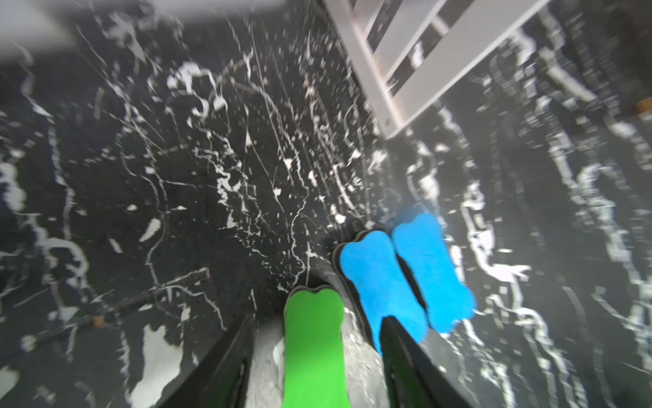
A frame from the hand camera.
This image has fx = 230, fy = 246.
- Determine whether the spot at pixel (249, 300) is positioned at a distance of less than 26 cm from the camera.
A) Yes B) No
- A
- Determine whether the spot at pixel (298, 340) is positioned at a distance of less than 5 cm from the camera.
A) No B) Yes
- A
- Determine whether the spot at pixel (162, 85) is positioned at a distance of less than 7.4 cm from the camera.
A) No B) Yes
- A
- Determine whether the spot at pixel (245, 288) is positioned at a distance of less than 30 cm from the camera.
A) Yes B) No
- A
- Determine whether the spot at pixel (195, 254) is positioned at a distance of less than 20 cm from the camera.
A) Yes B) No
- A
- Determine whether the spot at pixel (522, 390) is positioned at a distance of less than 10 cm from the camera.
A) No B) Yes
- A
- camera to the spot at pixel (120, 166) distance pls
A) 9.0 cm B) 14.3 cm
- B
- How far is the spot at pixel (120, 166) from the spot at pixel (245, 288)?
A) 15.0 cm B) 10.6 cm
- B
